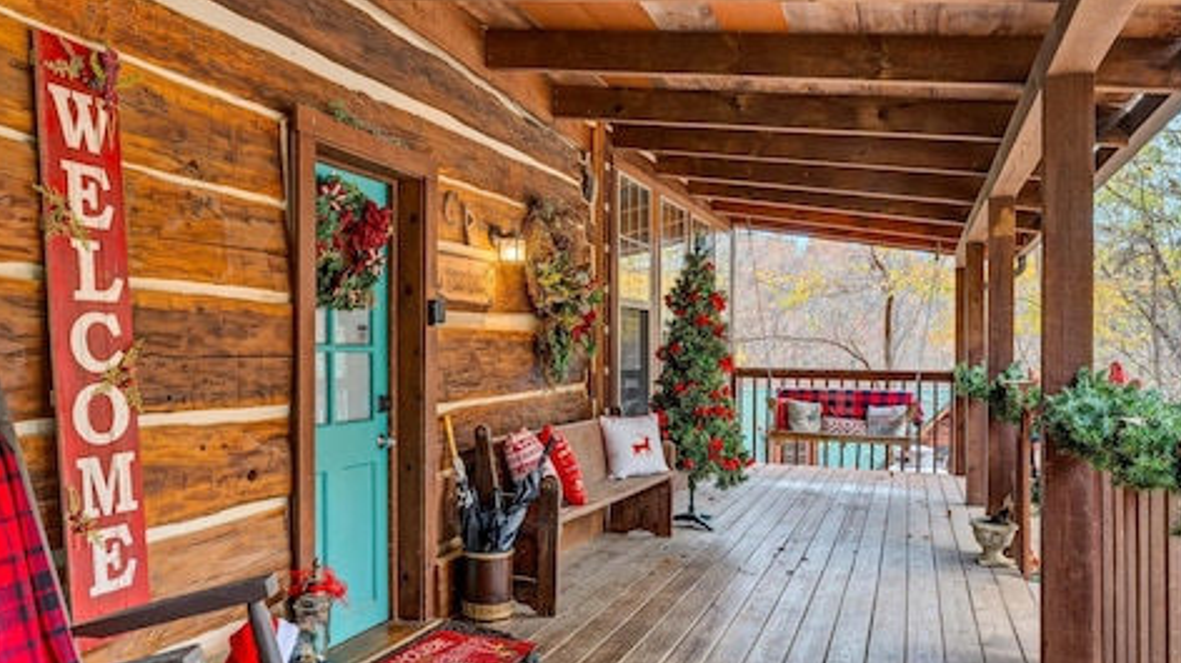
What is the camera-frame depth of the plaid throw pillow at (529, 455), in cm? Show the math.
Edges: (506, 435), (558, 479)
Physical span across the view ≈ 34.5 cm
Span in pixels = √((558 − 506)² + (479 − 435)²) = 68 px
Focal length ≈ 910 px
Distance from the camera = focal length × physical span / span in pixels = 910 × 34.5 / 68 = 461.7 cm
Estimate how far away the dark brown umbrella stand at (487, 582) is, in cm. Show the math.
Edges: (487, 552), (487, 623)
Physical span across the view ≈ 31.6 cm
Span in pixels = 623 − 552 = 71 px
Distance from the camera = focal length × physical span / span in pixels = 910 × 31.6 / 71 = 405.0 cm
